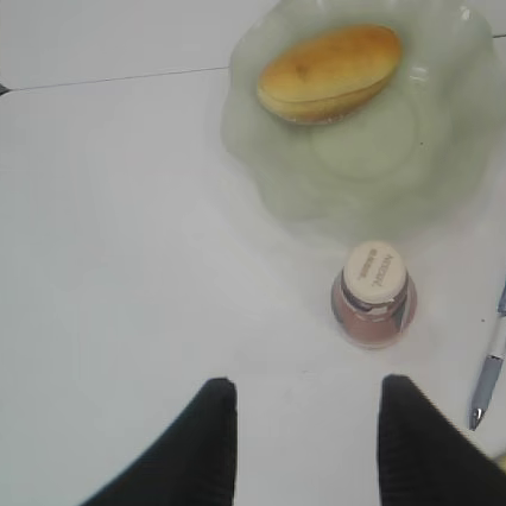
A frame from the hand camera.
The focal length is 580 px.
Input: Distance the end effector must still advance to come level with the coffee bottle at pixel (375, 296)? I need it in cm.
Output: 17
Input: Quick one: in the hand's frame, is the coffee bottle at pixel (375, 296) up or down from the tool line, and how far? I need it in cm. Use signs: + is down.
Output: 5
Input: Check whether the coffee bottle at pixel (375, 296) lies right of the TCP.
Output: yes
